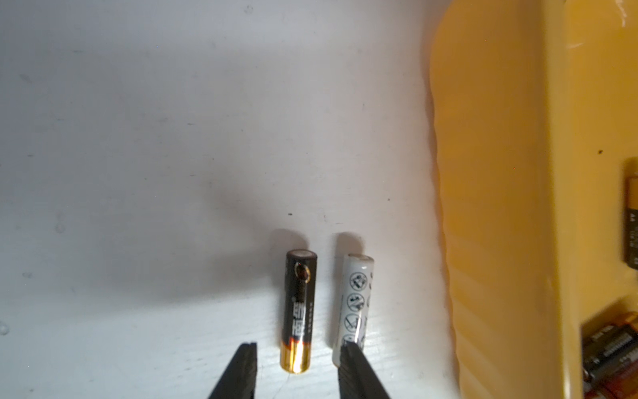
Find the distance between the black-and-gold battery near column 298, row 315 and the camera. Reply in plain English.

By my estimate, the black-and-gold battery near column 298, row 315 is 11 centimetres from the camera.

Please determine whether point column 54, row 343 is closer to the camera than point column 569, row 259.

no

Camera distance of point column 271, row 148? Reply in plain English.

From the viewpoint of this photo, point column 271, row 148 is 12 centimetres away.

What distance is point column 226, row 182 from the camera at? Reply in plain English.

Along the camera's viewing axis, point column 226, row 182 is 12 centimetres out.

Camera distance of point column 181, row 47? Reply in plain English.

The estimated depth of point column 181, row 47 from the camera is 11 centimetres.

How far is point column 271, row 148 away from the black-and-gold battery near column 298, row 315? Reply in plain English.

Measured in 3D, the distance from point column 271, row 148 to the black-and-gold battery near column 298, row 315 is 7 centimetres.

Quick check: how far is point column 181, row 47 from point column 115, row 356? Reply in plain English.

Point column 181, row 47 and point column 115, row 356 sit about 13 centimetres from each other.

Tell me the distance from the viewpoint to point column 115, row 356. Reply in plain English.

Point column 115, row 356 sits 11 centimetres from the camera.

